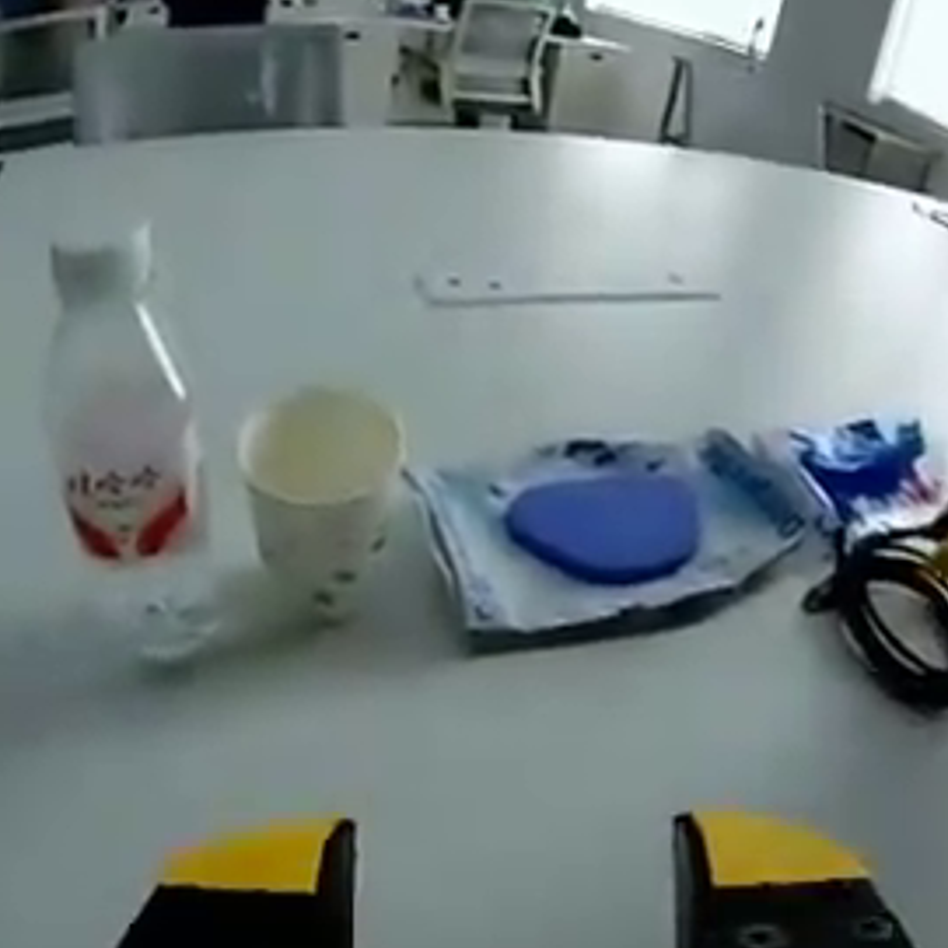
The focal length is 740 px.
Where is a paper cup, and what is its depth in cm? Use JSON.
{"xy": [320, 453], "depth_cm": 31.3}
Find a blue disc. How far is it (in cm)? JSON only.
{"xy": [606, 529], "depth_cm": 37.4}
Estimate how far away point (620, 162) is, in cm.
104.6
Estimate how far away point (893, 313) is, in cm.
76.5
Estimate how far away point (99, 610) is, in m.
0.292
